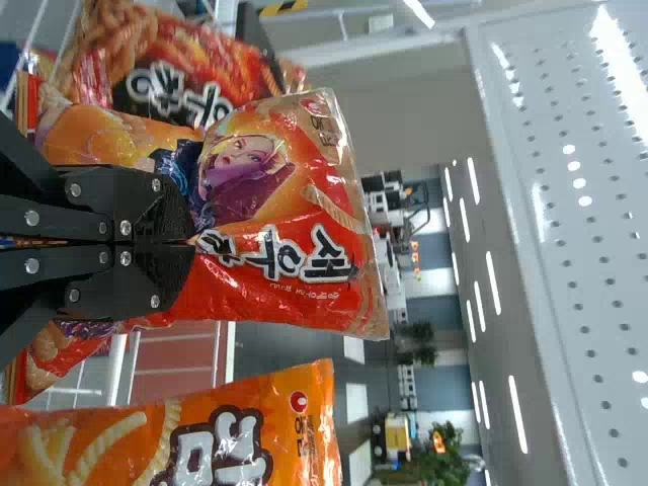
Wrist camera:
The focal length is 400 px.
[request] If you measured from the camera, would the point at column 600, row 251 or the point at column 163, row 459 be closer?
(A) the point at column 600, row 251
(B) the point at column 163, row 459
[reply] B
[request] does the camera sit more than 96 centimetres from the point at column 424, row 30
(A) No
(B) Yes
[reply] A
[request] Which has more distance from the camera: the point at column 504, row 61 or the point at column 560, row 206?
(A) the point at column 504, row 61
(B) the point at column 560, row 206
[reply] A
[request] Is the separation between the point at column 125, row 384 and the camera under 49 centimetres?
(A) No
(B) Yes
[reply] B
